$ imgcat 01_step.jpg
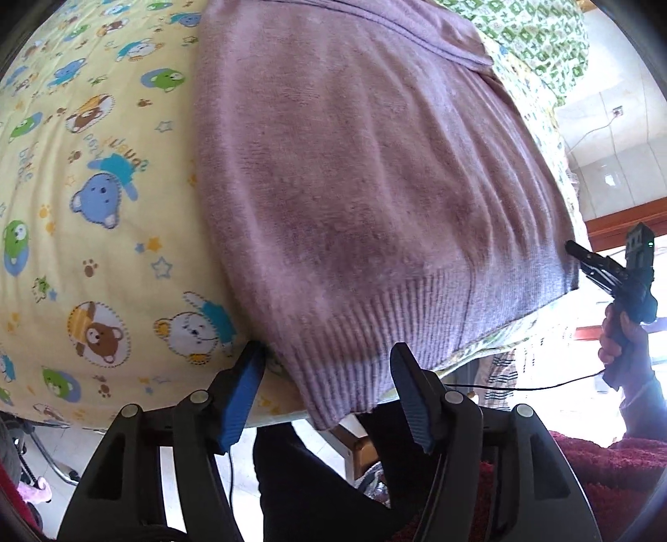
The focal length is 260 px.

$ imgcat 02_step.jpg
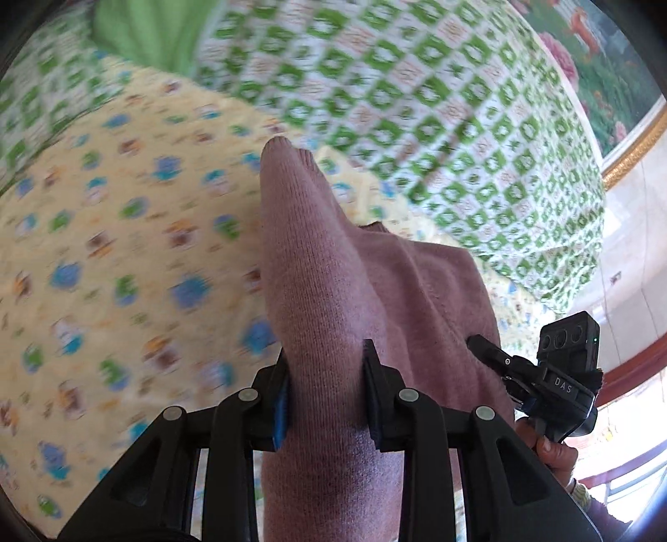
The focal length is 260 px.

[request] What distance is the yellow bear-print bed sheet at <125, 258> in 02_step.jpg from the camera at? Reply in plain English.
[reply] The yellow bear-print bed sheet at <125, 258> in 02_step.jpg sits about 183 mm away.
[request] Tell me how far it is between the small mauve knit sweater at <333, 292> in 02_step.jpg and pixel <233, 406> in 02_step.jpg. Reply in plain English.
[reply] Somewhere around 62 mm.
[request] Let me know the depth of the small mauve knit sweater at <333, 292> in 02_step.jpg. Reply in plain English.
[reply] Roughly 110 mm.
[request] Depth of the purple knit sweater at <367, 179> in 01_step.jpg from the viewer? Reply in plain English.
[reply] The depth is 125 mm.
